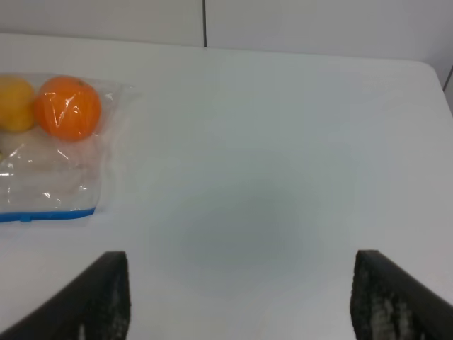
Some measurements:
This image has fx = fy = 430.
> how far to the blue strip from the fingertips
around 0.371 m
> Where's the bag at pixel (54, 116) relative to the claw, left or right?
left
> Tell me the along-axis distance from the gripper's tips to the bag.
around 0.383 m
